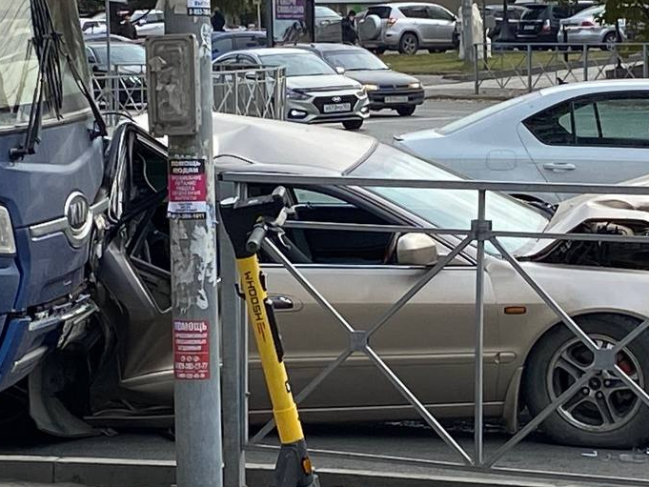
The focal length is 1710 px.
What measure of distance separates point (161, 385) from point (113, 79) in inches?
632

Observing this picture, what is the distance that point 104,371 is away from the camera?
8.39m

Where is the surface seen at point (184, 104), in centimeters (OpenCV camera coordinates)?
(-51, -51, 627)

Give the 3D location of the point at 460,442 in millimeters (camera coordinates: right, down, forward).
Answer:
(662, 966, 8314)

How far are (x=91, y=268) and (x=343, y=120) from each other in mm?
22424

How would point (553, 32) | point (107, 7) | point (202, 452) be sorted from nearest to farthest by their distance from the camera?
1. point (202, 452)
2. point (107, 7)
3. point (553, 32)

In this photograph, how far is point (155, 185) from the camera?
9.05 meters

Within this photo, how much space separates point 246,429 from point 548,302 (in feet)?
4.48

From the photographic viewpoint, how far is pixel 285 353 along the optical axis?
26.7 ft

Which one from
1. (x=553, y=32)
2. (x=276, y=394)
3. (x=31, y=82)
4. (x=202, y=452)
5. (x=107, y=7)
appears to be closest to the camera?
(x=276, y=394)

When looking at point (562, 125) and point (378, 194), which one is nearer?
point (378, 194)

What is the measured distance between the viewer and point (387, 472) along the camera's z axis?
735 cm

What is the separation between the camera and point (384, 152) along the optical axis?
9.48m

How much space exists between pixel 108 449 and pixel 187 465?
1956 mm

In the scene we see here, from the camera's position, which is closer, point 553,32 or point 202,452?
point 202,452

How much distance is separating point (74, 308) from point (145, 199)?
85 cm

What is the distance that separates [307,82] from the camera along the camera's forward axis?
30286mm

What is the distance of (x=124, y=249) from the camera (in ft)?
27.5

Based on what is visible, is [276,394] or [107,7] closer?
[276,394]

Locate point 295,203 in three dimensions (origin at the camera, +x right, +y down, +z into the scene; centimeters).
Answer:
(-14, -20, 849)

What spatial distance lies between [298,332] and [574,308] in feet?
4.24

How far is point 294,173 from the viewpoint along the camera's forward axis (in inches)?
306

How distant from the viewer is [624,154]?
1307cm
